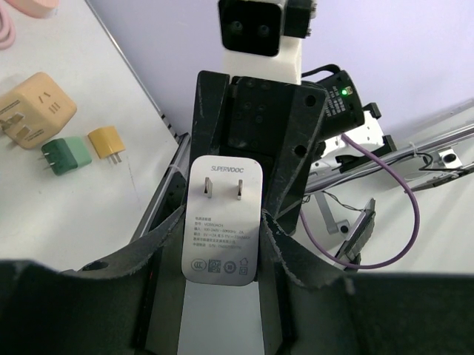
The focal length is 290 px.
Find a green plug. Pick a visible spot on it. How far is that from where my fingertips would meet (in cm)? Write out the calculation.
Where the fingertips would meet: pixel (224, 213), depth ≈ 14.9 cm
Green plug: pixel (67, 154), depth ≈ 35.0 cm
Ahead = object depth − fingertip depth = 35.0 − 14.9 = 20.1 cm
Right of the fingertips ≈ -20.0 cm
Down from the fingertips ≈ -4.8 cm
Distance = √(ahead² + right² + down²) = √(20.1² + (-20.0)² + (-4.8)²) = 28.8 cm
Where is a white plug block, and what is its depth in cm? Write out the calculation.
Position in the image: (224, 192)
Opposite edges: (217, 284), (228, 157)
Span in the image = √((228 − 217)² + (284 − 157)²) = 127 px
True span ≈ 5.3 cm
Depth = focal length × true span / span in the image = 290 × 5.3 / 127 = 12.1 cm
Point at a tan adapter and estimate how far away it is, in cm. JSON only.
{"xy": [37, 109], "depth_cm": 29.9}
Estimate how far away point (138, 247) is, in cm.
9.1
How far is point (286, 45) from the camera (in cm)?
20.0
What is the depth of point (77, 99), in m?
0.45
